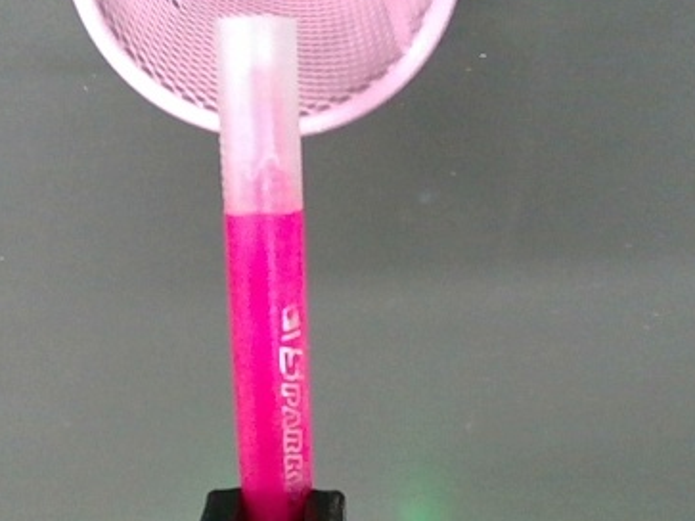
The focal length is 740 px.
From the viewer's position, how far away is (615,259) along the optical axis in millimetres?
379

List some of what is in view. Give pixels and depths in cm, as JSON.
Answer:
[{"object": "pink cup", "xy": [117, 29], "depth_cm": 18.3}, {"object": "pink marker", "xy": [267, 372], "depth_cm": 14.3}]

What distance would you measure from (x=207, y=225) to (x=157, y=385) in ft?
0.398

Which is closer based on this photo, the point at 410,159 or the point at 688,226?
the point at 410,159

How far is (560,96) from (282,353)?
0.701ft

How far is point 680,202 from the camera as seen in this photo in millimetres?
357

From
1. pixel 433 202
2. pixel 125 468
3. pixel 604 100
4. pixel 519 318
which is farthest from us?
pixel 125 468

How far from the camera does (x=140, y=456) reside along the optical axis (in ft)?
1.504

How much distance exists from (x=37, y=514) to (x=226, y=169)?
17.63 inches

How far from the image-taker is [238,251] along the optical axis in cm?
14.1

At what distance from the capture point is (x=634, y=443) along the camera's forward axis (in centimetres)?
49.6

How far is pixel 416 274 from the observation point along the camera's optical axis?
1.226 feet

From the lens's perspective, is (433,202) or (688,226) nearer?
(433,202)

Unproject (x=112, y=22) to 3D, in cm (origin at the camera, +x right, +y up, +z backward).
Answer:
(-5.8, 5.8, -18.1)

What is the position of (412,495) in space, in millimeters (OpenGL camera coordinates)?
(45, -165, -517)

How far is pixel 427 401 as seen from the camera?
444mm

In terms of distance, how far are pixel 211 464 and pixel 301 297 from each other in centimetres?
35.7

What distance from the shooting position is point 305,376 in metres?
0.149
